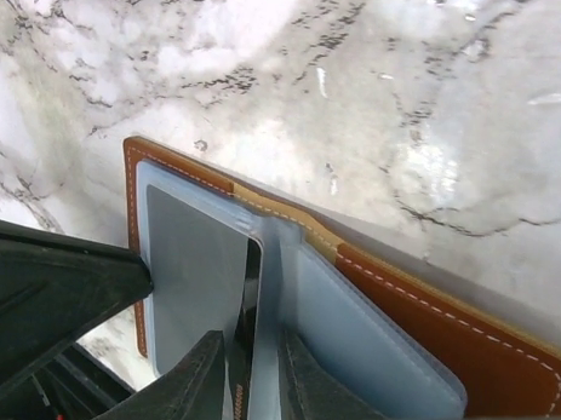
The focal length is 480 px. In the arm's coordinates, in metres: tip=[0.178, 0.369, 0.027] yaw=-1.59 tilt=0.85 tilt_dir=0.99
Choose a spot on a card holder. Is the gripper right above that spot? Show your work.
Card holder: pixel (513, 374)
Spot straight below the gripper: (250, 340)
Offset right in the image ~ 0.072 m
Offset up in the image ~ 0.018 m, ignoring height (the point only appears below the landing spot because of the viewpoint)
Image right, in the arm's axes = (cos(yaw), sin(yaw)) = (cos(-1.59), sin(-1.59)) = (-0.019, -1.000)
Image up, in the arm's axes = (-sin(yaw), cos(yaw)) = (1.000, -0.019)
Move = offset right * image right + offset up * image up = 0.072 * (-0.019, -1.000) + 0.018 * (1.000, -0.019) = (0.017, -0.072) m
Goal = tip + move = (0.178, 0.369) + (0.017, -0.072) = (0.195, 0.297) m
Length of the move = sqrt(0.017**2 + (-0.072)**2) = 0.074 m
Lined up (within 0.02 m)? 0.074 >= 0.02, so no
